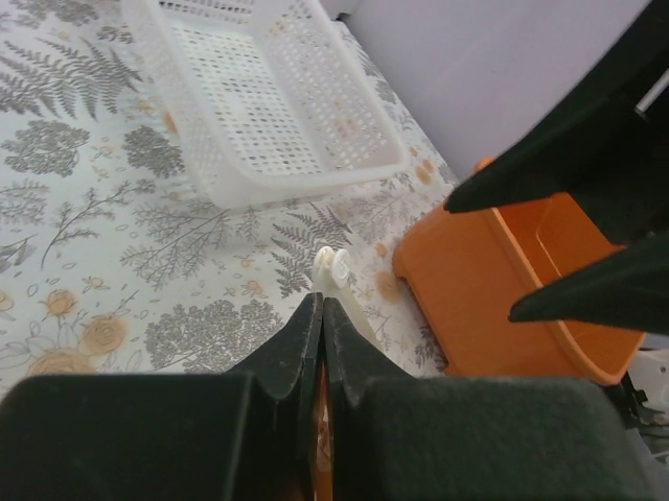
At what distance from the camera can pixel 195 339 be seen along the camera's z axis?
1.147 ft

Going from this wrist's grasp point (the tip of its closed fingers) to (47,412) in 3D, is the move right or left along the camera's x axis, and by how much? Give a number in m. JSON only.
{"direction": "left", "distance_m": 0.020}

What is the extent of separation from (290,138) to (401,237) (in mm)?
211

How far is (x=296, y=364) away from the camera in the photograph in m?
0.082

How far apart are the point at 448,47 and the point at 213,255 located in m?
0.644

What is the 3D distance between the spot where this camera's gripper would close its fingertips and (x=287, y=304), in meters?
0.279

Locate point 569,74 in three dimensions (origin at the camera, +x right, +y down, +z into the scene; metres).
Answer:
(0.406, -0.301, 0.677)

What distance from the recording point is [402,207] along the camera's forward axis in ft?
2.094

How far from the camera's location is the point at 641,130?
17.8 centimetres

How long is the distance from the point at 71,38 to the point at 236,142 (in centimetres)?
19.3

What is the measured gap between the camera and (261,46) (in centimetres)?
59.2

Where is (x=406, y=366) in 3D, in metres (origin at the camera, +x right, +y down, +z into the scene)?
(0.094, 0.133, 0.482)

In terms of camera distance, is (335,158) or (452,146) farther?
(452,146)

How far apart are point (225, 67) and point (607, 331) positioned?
62.6 cm

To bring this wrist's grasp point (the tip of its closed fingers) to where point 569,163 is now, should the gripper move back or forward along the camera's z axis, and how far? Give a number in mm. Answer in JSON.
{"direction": "forward", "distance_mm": 39}

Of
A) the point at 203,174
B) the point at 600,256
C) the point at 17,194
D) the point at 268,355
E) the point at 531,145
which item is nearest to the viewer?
the point at 268,355

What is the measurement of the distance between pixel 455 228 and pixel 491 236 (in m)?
0.046

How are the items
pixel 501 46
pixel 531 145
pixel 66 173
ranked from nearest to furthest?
1. pixel 531 145
2. pixel 66 173
3. pixel 501 46

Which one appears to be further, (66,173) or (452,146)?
(452,146)

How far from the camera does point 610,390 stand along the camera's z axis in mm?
504

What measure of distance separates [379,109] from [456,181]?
1.120 feet

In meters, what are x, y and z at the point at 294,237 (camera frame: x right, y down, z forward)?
(-0.037, -0.019, 0.473)

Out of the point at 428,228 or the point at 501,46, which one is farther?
the point at 501,46

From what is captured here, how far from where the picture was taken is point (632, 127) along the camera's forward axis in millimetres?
179

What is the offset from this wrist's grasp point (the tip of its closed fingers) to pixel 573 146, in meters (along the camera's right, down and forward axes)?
(0.111, -0.066, 0.031)

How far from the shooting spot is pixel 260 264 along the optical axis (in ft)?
1.401

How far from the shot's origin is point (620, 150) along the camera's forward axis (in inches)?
7.33
